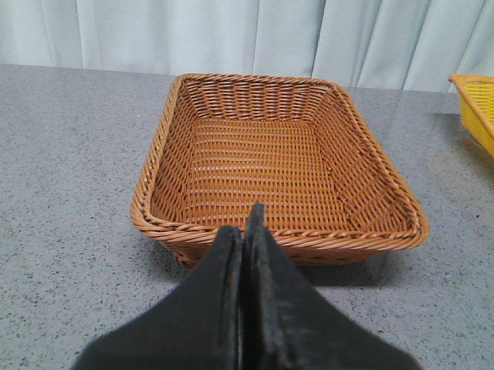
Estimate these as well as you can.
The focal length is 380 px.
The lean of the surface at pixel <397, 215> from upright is 26 deg.
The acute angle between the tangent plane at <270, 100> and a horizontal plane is 73 deg.
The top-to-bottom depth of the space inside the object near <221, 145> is 58 mm.
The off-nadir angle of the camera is 54 deg.
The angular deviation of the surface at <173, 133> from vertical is 21 deg.
